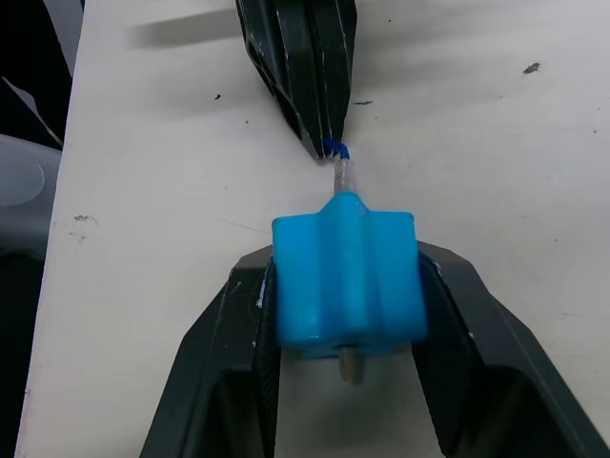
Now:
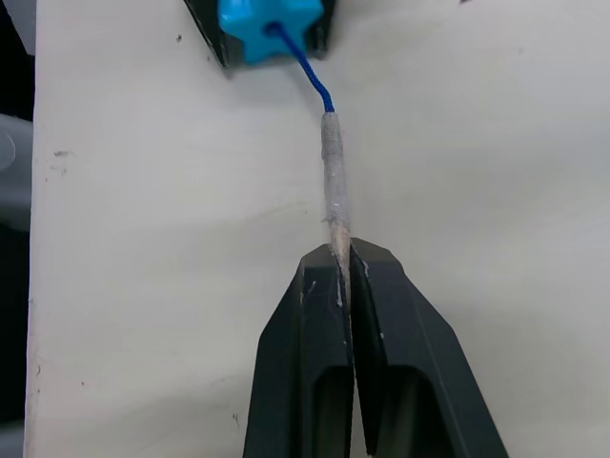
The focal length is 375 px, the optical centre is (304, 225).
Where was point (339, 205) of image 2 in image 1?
moved
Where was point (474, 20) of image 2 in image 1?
[528, 81]
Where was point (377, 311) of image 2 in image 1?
on the gripper
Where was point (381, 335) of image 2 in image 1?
on the gripper
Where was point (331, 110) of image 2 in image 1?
moved
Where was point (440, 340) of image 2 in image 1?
on the gripper
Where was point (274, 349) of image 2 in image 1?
on the gripper
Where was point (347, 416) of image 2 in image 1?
on the gripper
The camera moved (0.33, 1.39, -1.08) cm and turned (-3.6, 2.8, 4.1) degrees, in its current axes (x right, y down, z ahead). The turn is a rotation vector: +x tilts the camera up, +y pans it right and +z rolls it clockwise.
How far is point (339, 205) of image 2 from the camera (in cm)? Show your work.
Same point in image 1: it moved, so can't triangulate
Depth ≈ 10.1 cm
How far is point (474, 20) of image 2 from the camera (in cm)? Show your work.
Same point in image 1: (528, 81)
Lens distortion: small
Without the rotation = (528, 81) rotated by (3.6, -2.8, -4.1) degrees = (498, 42)
Disparity in x = 498 - 474 = 24 px
Pixels from centre = 498 - 304 = 194 px
Depth = (focal length × move right - pixels from centre × move ahead) / disparity = (375 × 0.33 - 194 × (-1.08)) / 24 = (123.75 - (-209.52)) / 24 = 333.27 / 24 = 13.9 cm
